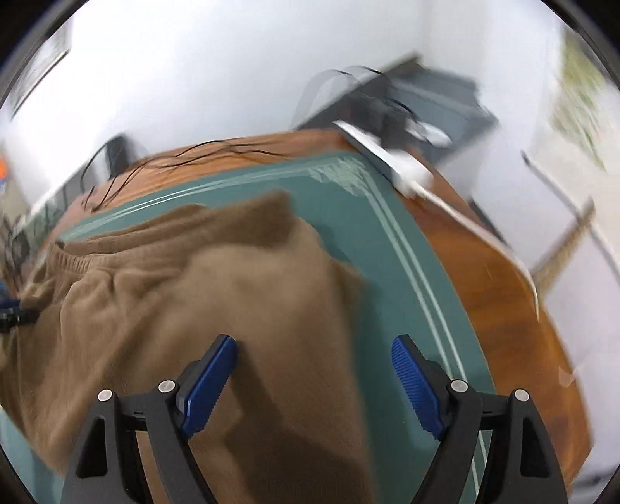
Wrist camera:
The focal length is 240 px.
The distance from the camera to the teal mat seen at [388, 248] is 23.3 centimetres.
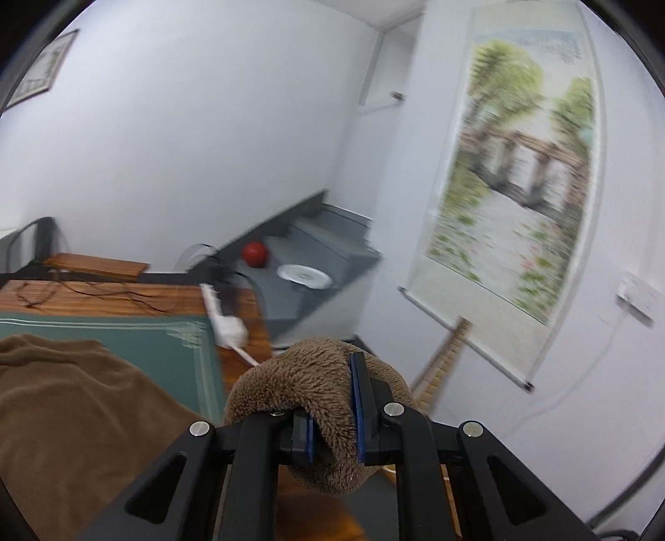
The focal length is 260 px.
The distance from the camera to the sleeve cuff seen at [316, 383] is 8.2 centimetres.
